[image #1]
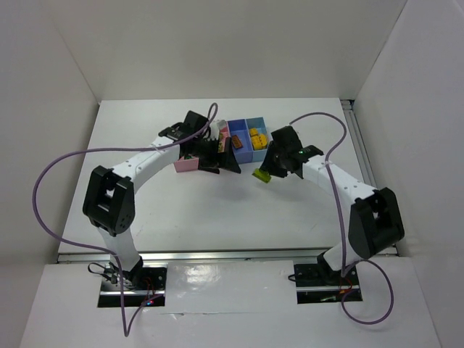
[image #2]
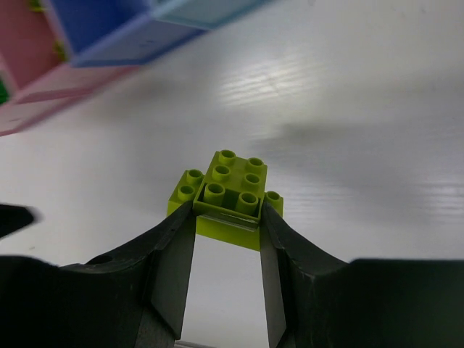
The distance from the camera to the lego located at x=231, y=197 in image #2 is 138 mm.
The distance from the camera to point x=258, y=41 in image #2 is 208 mm.
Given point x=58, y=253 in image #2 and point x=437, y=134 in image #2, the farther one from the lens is point x=58, y=253 in image #2.
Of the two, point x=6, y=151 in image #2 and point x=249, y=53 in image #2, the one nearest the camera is point x=249, y=53 in image #2.
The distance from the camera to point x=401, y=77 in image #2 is 184 mm.
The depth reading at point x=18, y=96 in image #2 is 210 mm.
